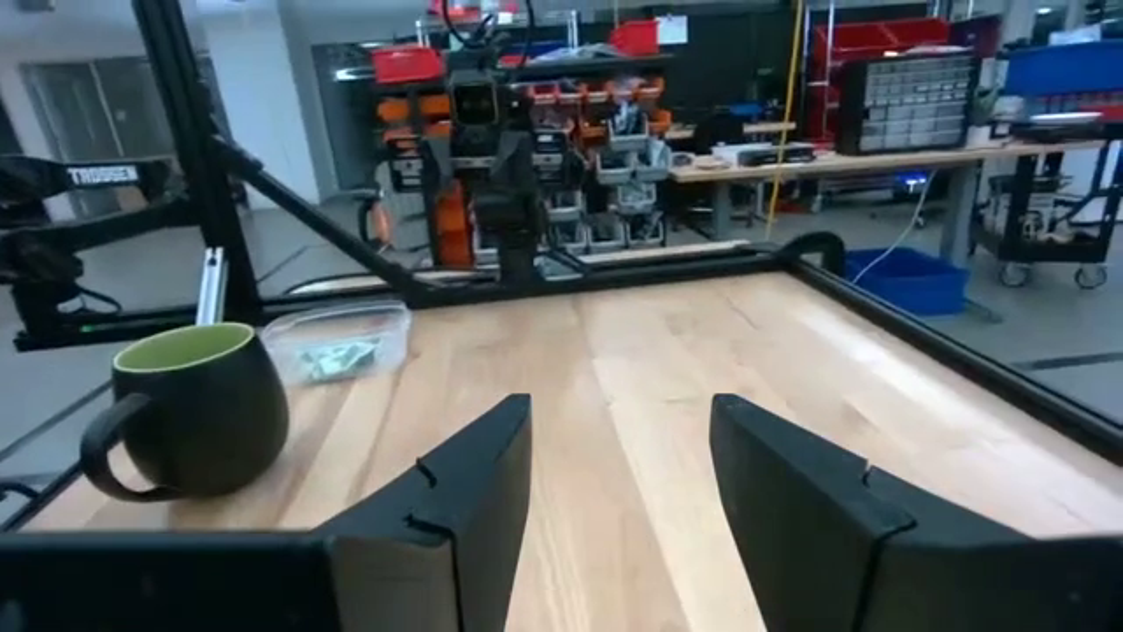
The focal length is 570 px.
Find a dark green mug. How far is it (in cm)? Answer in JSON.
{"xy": [197, 418], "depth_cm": 31.7}
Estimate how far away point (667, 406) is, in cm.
39.3
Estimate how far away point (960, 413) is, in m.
0.36
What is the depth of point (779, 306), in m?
0.52
